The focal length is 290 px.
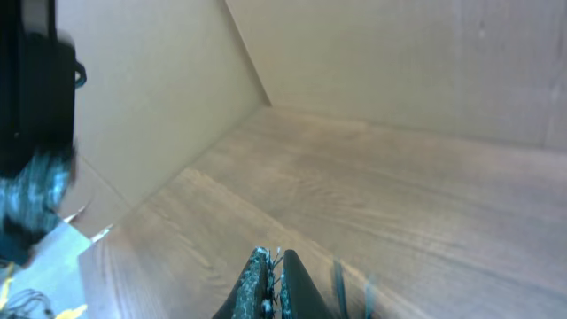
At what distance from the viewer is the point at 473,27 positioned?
474 mm

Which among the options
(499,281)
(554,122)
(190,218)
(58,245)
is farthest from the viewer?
(58,245)

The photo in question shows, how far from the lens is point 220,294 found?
0.550 metres

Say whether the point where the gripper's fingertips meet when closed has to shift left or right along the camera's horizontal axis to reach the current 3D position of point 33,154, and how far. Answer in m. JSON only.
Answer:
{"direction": "left", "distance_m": 0.116}

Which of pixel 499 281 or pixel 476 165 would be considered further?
pixel 476 165

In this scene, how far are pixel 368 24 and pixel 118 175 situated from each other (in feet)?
2.729

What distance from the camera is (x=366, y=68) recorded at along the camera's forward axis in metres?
0.685

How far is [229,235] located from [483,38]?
2.054 feet

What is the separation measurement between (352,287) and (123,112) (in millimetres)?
803

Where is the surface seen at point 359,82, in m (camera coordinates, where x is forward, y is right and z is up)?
(0.729, 0.198, 0.191)

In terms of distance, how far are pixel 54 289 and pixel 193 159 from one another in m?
2.294

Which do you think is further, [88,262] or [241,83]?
[241,83]

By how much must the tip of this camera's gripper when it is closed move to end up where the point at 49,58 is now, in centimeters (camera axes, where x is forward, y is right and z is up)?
(3.9, -10.9, 8.2)

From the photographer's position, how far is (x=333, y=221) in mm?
578

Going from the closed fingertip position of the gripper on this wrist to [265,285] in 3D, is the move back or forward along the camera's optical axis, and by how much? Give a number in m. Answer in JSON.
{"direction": "back", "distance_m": 0.027}

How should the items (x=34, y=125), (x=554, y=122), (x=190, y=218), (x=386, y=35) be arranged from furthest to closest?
(x=190, y=218) → (x=386, y=35) → (x=554, y=122) → (x=34, y=125)

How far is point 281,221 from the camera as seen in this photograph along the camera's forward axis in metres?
0.635

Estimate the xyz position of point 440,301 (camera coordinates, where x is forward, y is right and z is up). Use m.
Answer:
(0.396, 0.222, -0.199)

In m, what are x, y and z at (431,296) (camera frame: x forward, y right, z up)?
(0.405, 0.213, -0.196)

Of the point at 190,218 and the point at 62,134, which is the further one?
the point at 190,218

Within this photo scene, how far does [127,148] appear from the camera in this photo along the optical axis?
0.903 m

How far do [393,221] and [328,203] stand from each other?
0.145 m

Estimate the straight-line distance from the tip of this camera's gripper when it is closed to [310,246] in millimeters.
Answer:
480

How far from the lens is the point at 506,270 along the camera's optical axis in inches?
15.44

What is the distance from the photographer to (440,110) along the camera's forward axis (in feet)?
2.013

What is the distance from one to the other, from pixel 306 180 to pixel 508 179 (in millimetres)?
394

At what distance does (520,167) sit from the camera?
502 mm
